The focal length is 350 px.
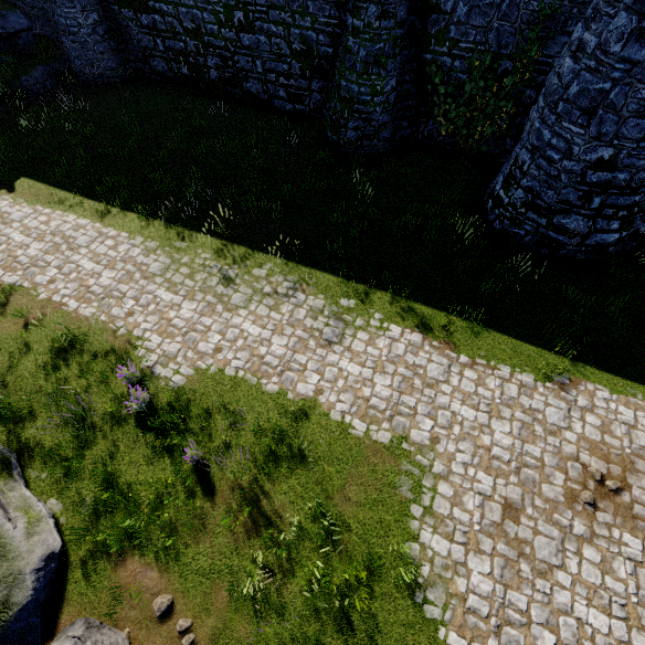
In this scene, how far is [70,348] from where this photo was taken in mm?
8851

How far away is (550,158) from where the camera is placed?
31.0 feet

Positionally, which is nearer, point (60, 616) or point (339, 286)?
point (60, 616)

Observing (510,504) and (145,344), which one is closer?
(510,504)

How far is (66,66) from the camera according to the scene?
1667 cm

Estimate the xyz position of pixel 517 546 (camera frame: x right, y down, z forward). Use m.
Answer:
(3.69, 4.24, 6.73)

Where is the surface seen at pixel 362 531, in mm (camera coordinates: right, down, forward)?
(774, 4023, 6815)

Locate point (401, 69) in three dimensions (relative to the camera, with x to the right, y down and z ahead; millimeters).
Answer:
(2777, -8909, 12387)

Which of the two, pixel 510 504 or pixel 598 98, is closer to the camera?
pixel 510 504

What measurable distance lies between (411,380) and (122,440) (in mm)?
6637

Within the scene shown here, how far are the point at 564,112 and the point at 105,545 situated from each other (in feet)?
45.7

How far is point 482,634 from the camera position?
19.8 feet

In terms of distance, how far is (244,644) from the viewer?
19.4 ft

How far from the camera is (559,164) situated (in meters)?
9.39

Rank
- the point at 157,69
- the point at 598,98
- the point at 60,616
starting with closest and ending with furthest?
the point at 60,616, the point at 598,98, the point at 157,69

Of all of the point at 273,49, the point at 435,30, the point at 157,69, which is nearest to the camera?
the point at 435,30

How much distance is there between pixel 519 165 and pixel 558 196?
1503mm

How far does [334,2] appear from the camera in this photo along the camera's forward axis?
471 inches

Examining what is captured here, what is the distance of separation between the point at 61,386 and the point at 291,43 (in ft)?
46.4

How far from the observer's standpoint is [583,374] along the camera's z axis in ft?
28.6

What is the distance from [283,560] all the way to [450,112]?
14.8 meters

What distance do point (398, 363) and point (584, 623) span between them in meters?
5.59

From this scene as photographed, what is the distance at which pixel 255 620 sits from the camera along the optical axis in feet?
20.0
